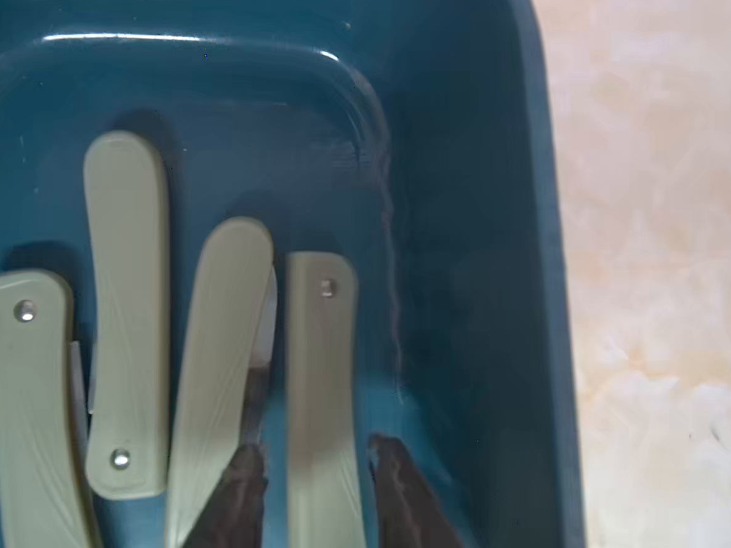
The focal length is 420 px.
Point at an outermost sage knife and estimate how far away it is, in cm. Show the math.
Pixel: (322, 336)
Edge pixels: (287, 435), (355, 433)
Span in pixels = sqrt((355 - 287)^2 + (435 - 433)^2) = 68 px
Physical span: about 2.1 cm
Distance = focal length * physical span / span in pixels = 420 * 2.1 / 68 = 13.0 cm
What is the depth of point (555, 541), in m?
0.082
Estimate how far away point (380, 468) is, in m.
0.093
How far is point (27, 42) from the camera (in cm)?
12.8
